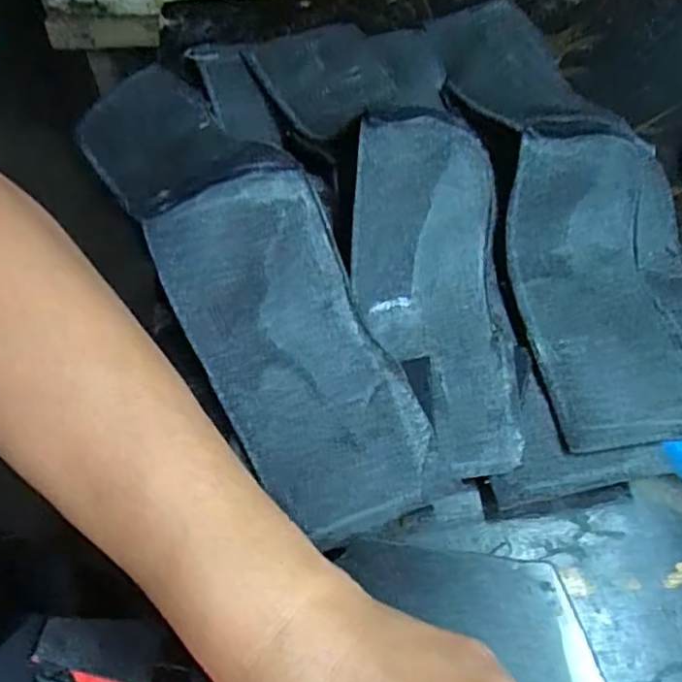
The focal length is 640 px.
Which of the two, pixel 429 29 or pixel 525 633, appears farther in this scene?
pixel 429 29

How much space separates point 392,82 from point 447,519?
30.3 centimetres

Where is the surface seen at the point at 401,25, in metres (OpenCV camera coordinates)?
(0.047, -0.247, 0.515)

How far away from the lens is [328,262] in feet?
1.16

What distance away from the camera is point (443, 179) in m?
0.36

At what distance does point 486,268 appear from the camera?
14.82 inches

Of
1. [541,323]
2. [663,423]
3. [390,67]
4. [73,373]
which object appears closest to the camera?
[73,373]

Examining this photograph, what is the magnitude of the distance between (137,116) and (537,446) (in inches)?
13.74

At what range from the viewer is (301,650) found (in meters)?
0.20

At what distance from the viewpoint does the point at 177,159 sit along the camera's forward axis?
424mm

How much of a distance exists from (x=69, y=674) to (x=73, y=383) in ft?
0.38

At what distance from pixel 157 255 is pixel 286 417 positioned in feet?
0.35

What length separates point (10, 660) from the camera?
245 mm

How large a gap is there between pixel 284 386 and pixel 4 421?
142mm

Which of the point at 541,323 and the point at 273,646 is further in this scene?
the point at 541,323

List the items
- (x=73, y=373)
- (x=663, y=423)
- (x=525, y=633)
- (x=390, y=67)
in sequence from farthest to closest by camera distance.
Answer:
(x=390, y=67), (x=663, y=423), (x=525, y=633), (x=73, y=373)

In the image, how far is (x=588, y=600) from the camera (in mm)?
304

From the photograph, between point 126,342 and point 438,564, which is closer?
point 126,342

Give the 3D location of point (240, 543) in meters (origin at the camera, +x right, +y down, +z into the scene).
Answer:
(-0.034, 0.069, 0.218)

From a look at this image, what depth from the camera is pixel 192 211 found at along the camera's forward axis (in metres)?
0.34

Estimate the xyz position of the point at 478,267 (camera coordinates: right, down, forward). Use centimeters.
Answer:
(8.0, -4.3, 37.4)

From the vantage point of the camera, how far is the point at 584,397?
0.33 m

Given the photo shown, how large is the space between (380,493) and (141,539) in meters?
0.13
